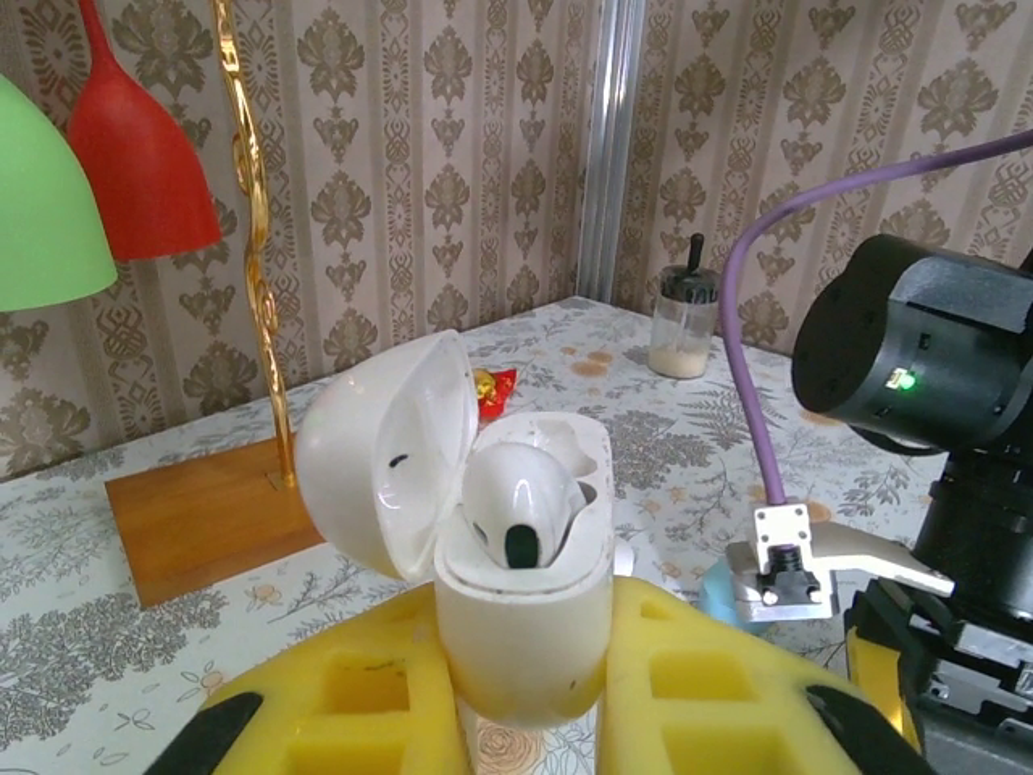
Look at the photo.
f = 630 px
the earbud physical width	1.3 cm
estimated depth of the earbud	6.6 cm
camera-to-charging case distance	6.8 cm
